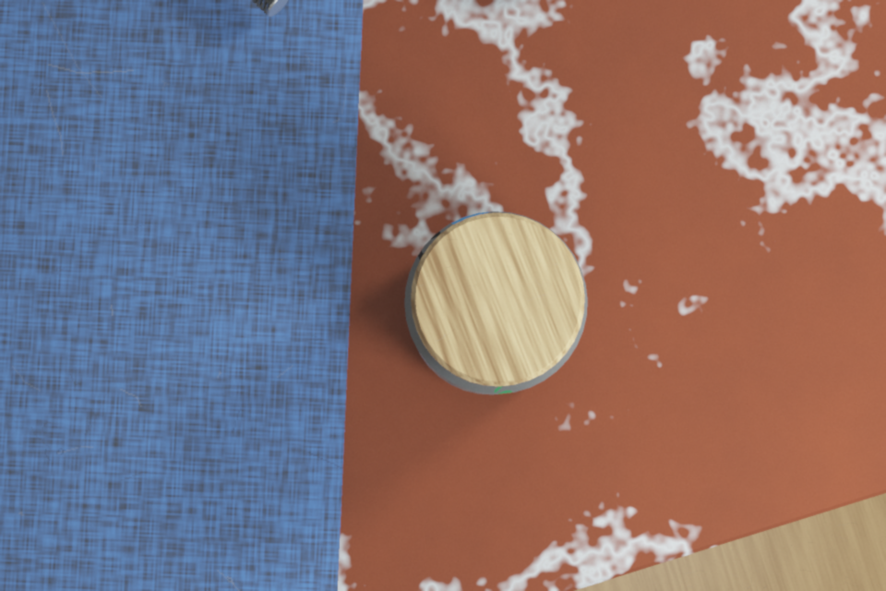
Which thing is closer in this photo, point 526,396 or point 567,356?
point 567,356

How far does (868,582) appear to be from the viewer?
1384 mm

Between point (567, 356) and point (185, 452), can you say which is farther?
point (185, 452)

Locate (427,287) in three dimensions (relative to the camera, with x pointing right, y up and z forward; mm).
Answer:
(-6, 3, 550)

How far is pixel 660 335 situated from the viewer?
646 mm

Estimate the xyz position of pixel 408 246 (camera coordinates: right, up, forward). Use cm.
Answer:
(-1.7, 2.4, 64.9)

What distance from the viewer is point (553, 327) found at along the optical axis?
54.8 centimetres

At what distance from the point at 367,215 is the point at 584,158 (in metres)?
0.112

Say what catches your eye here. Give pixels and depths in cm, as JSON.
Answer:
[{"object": "jar", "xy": [496, 303], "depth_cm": 54.9}]

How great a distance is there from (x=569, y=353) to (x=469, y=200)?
0.119 meters

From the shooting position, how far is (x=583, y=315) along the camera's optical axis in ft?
1.861

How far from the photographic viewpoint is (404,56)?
2.155ft

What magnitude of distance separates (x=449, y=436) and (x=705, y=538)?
13.4 centimetres

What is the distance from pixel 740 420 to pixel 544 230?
0.164 metres

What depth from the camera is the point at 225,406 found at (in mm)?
642

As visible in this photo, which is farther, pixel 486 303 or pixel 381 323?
pixel 381 323

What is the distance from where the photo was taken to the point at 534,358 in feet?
1.795

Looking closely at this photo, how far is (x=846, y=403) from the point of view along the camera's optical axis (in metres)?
0.643
